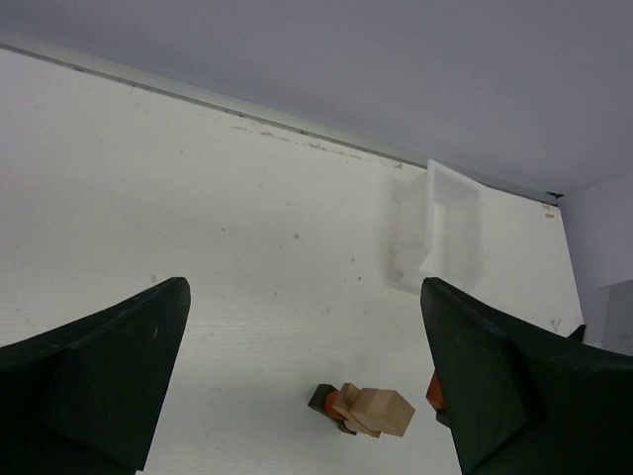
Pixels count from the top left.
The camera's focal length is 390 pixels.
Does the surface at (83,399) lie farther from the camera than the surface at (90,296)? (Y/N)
N
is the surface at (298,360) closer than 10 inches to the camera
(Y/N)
N
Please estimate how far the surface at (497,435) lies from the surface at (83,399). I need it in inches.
3.7 inches
